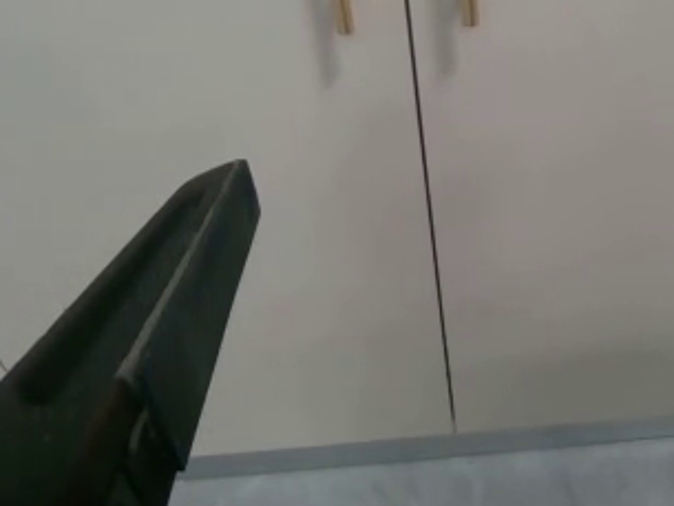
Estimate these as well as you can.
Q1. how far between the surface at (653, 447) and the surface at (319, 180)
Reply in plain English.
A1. It's about 19.6 inches.

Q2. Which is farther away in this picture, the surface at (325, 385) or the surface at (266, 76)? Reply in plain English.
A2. The surface at (325, 385) is deeper.

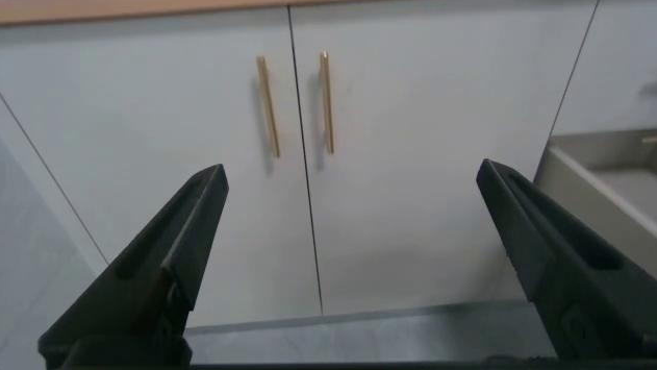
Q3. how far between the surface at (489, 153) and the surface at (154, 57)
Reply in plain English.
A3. It's about 19.5 inches.

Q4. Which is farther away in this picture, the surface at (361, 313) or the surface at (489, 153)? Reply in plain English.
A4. The surface at (361, 313) is deeper.

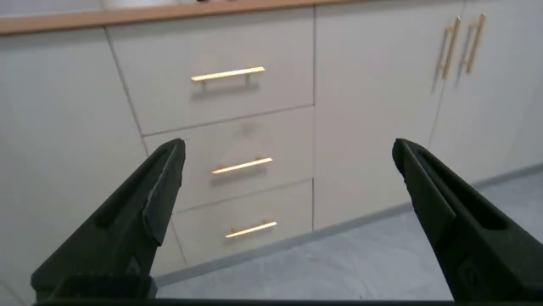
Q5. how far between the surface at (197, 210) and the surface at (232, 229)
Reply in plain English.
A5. It's about 5.0 inches.

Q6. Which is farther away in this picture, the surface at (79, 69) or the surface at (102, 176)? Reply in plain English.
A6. The surface at (102, 176) is deeper.

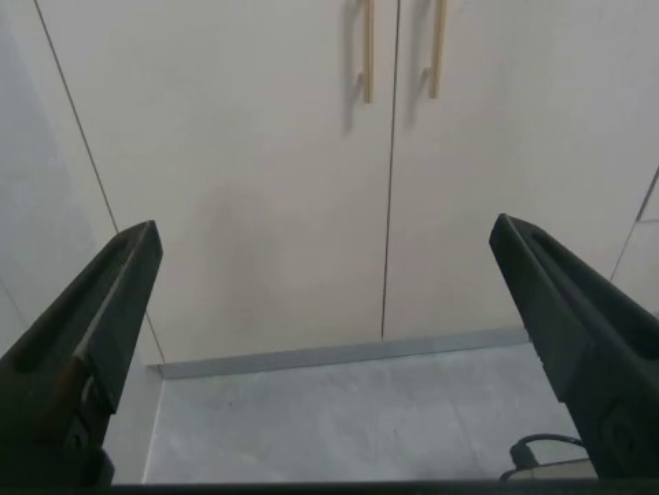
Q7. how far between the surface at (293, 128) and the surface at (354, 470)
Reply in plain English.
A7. It's about 21.6 inches.

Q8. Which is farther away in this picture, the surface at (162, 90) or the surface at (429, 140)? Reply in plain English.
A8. The surface at (429, 140) is deeper.

